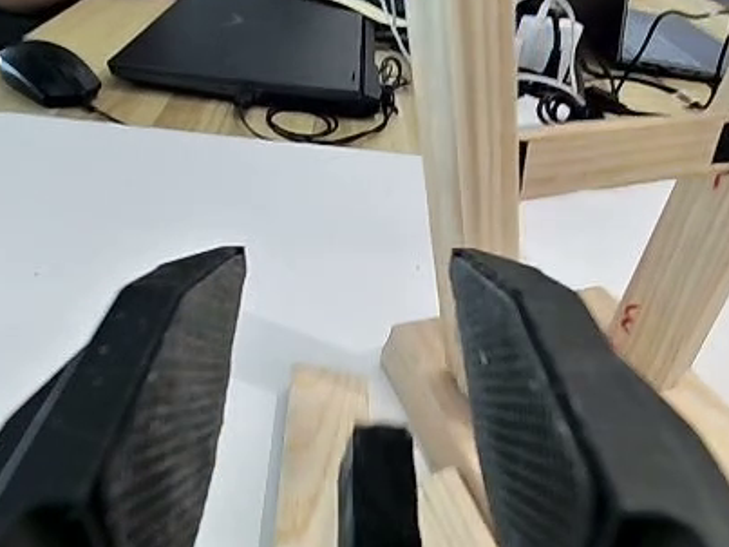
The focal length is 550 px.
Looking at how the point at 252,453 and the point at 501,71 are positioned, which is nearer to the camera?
the point at 501,71

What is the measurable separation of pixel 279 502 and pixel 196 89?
0.421 meters

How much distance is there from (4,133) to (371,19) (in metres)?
0.485

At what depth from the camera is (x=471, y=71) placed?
0.154 m

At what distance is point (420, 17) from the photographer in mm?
156

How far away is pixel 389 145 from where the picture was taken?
0.501m

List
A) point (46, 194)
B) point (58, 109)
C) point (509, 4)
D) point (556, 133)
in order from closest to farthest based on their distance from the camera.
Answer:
point (509, 4), point (556, 133), point (46, 194), point (58, 109)

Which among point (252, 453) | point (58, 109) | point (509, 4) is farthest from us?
point (58, 109)

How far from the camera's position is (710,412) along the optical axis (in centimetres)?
27.2

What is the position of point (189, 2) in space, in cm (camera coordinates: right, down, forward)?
(-22.2, -34.2, 67.4)

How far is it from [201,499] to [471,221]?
12.7cm

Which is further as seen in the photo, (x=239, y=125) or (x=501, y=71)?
(x=239, y=125)

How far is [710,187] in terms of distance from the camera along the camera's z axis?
0.753 ft

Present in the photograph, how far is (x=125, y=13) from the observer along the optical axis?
0.687 m

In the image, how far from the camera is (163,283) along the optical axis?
78 millimetres

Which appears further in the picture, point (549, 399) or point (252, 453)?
point (252, 453)

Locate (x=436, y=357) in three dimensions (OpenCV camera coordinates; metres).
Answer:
(0.034, 0.039, 0.260)

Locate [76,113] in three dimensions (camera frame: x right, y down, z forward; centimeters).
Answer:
(-24.9, -13.9, 46.3)

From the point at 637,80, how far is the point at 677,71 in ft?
0.242

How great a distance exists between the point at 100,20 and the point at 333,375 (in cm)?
61.6

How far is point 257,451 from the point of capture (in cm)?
23.8

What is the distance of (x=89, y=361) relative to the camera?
0.063 meters

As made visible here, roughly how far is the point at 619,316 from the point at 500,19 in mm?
179
